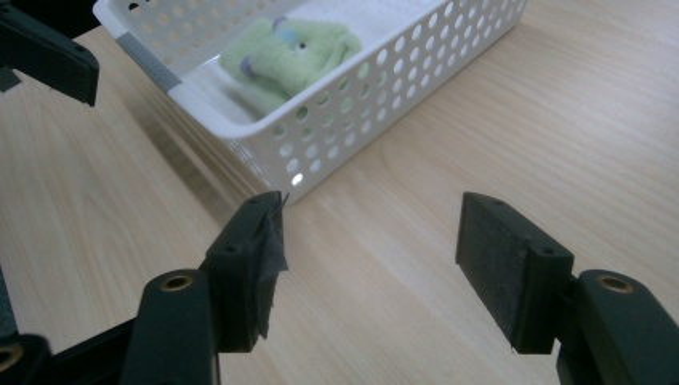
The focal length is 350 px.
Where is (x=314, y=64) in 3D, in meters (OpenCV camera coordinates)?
(-0.017, -0.089, 0.244)

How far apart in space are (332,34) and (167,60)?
158 millimetres

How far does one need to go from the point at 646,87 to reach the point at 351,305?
26.3 centimetres

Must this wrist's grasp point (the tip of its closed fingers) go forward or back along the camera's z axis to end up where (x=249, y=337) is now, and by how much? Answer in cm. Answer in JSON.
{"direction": "back", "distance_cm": 4.1}

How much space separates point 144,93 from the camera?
325 mm

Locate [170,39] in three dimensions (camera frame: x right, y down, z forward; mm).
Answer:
(-147, -134, 303)

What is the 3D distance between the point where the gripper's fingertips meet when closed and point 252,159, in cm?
10.4

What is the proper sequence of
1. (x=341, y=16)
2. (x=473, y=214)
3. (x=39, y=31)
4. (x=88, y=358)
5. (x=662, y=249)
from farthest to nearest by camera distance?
(x=341, y=16) > (x=662, y=249) > (x=39, y=31) > (x=473, y=214) > (x=88, y=358)

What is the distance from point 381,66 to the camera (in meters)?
0.20

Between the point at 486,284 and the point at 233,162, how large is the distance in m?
0.22

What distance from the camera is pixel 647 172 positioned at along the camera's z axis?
215 mm

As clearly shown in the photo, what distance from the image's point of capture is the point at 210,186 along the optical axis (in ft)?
0.83

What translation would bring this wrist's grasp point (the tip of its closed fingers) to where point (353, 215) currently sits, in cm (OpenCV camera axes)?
(0.0, 0.9, 11.3)

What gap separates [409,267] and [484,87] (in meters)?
0.16

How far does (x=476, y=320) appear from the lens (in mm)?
182

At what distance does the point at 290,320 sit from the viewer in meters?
0.20

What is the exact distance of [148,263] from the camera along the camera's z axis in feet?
0.74

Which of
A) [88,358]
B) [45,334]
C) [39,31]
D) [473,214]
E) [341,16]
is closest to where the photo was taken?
[88,358]

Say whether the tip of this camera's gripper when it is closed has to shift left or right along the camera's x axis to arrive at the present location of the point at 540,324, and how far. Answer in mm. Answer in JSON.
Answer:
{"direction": "right", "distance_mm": 32}

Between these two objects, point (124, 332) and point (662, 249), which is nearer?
point (124, 332)

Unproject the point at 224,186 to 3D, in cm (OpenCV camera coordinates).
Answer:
(-8.3, -0.4, 25.2)

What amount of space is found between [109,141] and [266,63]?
6.30 inches

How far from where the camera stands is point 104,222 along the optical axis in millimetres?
250

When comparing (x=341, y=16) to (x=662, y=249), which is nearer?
(x=662, y=249)

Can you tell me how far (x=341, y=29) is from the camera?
254mm

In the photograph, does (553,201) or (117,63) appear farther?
(117,63)

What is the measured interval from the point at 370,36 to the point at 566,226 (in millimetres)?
231
